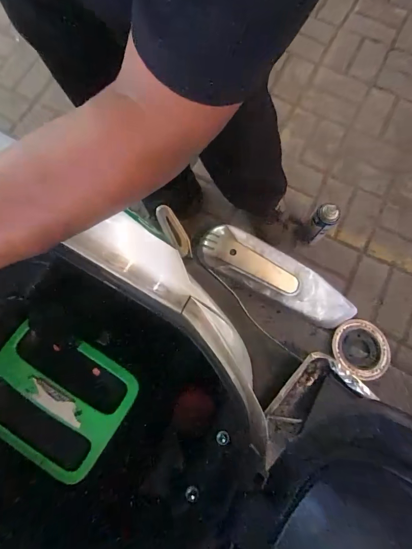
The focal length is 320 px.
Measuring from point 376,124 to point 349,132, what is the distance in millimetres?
109

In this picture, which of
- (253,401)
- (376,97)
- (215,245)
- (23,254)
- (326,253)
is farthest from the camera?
(376,97)

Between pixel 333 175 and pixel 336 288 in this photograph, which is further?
pixel 333 175

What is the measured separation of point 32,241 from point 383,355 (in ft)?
3.27

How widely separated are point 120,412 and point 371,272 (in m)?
0.92

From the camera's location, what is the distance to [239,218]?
1.04m

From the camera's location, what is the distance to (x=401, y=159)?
1.13 meters

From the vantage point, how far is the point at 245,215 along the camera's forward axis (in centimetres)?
100.8

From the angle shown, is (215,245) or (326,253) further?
(326,253)

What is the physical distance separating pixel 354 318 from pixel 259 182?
0.51 m

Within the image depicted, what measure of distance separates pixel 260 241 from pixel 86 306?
0.66m

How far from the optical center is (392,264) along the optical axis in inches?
39.98

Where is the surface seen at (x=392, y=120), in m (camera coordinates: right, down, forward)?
(0.696, -0.575, 1.134)

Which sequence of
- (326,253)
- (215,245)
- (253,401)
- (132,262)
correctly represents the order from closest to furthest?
(132,262) < (253,401) < (215,245) < (326,253)

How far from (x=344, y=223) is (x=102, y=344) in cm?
92.7

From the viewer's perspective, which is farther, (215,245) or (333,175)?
(333,175)

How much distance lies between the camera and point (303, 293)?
3.087 ft

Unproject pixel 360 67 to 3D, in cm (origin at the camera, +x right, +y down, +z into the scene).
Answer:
(59.7, -80.1, 117.1)

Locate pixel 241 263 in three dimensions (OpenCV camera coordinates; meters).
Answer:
(0.110, -0.035, 0.956)

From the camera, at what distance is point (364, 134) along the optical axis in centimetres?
113.1

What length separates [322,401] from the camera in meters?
0.60

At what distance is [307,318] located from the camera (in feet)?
3.15

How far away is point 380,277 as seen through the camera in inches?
39.21
